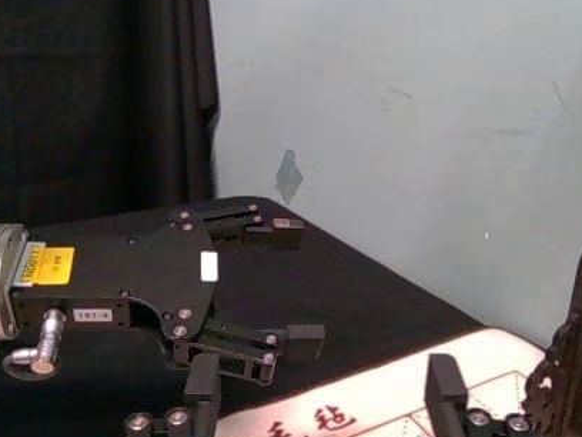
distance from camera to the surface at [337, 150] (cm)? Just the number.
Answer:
65.8
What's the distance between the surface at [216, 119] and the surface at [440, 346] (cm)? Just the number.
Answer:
60.9
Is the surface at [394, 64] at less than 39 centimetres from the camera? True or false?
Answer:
false
